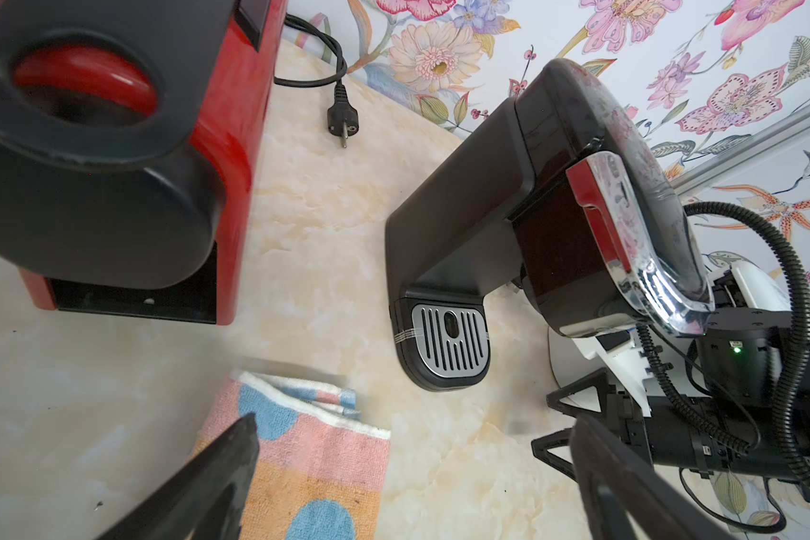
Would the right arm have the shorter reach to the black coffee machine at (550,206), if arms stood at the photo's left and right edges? Yes
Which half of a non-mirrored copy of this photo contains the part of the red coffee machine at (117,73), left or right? Left
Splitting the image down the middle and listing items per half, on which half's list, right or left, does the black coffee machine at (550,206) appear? Right
